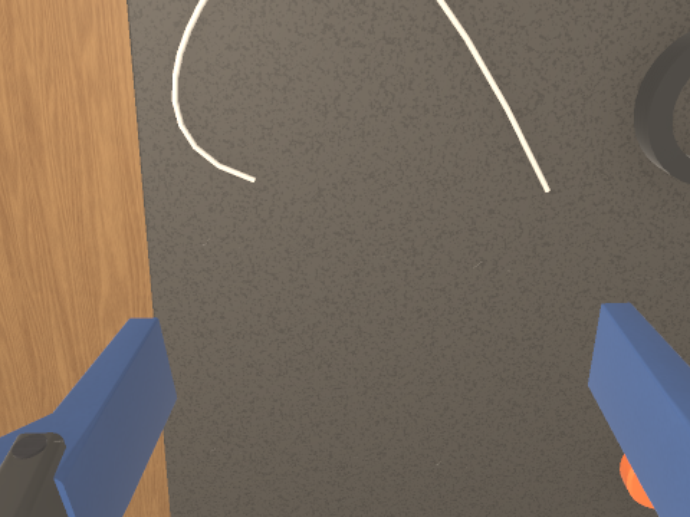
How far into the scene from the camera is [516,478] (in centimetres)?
55.1

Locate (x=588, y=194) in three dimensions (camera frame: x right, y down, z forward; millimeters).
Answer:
(183, -48, 422)

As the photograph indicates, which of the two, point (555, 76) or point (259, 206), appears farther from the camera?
point (259, 206)

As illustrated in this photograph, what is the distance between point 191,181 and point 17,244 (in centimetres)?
129.7

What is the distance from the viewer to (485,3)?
1.208 feet

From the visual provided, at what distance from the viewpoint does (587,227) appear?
433 millimetres

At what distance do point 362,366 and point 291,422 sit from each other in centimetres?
9.1

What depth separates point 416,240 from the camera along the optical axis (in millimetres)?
444

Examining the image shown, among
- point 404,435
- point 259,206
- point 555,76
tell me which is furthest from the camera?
point 404,435

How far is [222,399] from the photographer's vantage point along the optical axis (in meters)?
0.519

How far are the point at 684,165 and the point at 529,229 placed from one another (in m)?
0.113

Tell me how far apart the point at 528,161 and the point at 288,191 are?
17.8 centimetres

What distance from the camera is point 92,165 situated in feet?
4.628

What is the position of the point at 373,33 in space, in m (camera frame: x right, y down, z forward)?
(0.019, -0.148, 0.379)

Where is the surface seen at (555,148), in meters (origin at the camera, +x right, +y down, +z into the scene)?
(0.152, -0.079, 0.408)

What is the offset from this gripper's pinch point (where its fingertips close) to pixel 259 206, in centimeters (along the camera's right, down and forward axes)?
(-7.2, -6.0, 31.1)

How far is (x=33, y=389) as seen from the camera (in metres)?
1.716

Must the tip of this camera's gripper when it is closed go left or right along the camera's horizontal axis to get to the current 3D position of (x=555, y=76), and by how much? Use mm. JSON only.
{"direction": "right", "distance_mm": 136}

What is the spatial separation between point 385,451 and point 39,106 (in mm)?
1216

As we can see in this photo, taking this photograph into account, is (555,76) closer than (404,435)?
Yes

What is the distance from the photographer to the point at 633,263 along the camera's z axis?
1.461 feet

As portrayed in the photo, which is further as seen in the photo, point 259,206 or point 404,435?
point 404,435

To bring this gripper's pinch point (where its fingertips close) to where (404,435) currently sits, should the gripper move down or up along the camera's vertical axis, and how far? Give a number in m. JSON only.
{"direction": "down", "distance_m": 0.144}

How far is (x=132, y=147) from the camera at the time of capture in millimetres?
1386

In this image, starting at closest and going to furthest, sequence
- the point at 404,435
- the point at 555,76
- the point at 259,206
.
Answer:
the point at 555,76, the point at 259,206, the point at 404,435

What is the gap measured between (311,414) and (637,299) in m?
0.298
